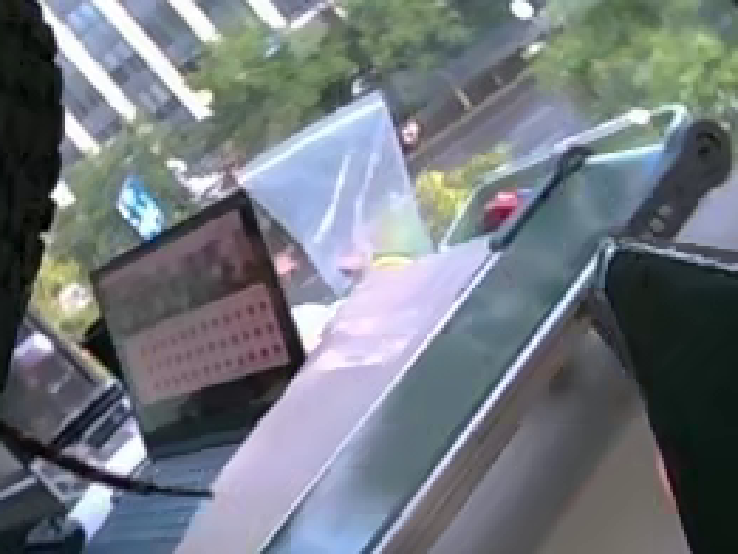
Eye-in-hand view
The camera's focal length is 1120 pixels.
Tell me: the surface at x=434, y=343 or the surface at x=205, y=244, which is nearer the camera?
the surface at x=434, y=343
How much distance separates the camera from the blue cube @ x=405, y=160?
blue cube not found
Point to a laptop, then give the depth in inches.
x=202, y=340, 44.7 inches
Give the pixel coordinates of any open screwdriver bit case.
not in this picture
